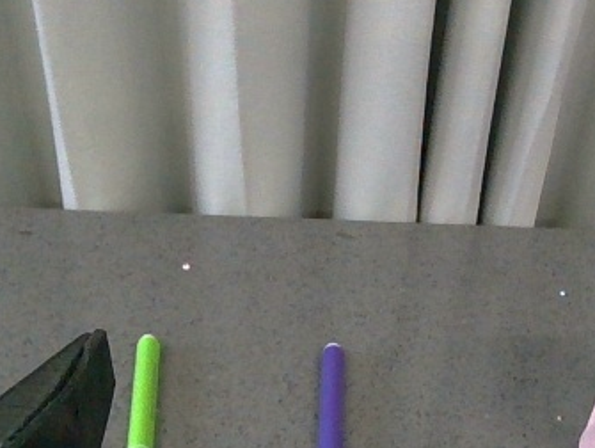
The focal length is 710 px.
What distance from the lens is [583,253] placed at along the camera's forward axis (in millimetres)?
632

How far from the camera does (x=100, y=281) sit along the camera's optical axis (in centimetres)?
57.7

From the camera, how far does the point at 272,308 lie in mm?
553

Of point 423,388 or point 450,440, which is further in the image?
point 423,388

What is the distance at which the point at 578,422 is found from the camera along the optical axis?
0.46m

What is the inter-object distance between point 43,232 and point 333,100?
283mm

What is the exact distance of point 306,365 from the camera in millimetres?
500

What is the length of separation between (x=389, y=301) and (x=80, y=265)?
25.7 cm

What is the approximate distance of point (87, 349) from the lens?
94 millimetres

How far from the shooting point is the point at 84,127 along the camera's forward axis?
618 millimetres

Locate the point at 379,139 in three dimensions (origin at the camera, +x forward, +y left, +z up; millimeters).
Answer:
(620, -72, 74)

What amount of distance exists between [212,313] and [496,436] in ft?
0.74

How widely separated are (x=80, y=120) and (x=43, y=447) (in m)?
0.57

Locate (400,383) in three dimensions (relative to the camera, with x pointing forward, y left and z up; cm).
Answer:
(48.9, -7.1, -11.0)

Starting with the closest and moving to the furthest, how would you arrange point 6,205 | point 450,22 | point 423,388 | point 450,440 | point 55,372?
point 55,372 → point 450,440 → point 423,388 → point 450,22 → point 6,205

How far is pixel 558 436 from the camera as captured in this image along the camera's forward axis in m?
0.45

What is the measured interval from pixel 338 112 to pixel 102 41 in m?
0.21

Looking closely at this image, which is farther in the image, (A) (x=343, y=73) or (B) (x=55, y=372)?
(A) (x=343, y=73)

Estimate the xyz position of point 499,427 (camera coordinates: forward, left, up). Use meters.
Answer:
(0.456, -0.131, -0.132)

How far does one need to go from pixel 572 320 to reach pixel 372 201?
207 millimetres

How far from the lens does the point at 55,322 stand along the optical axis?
533mm

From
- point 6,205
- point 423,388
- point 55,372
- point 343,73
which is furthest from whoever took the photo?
point 6,205
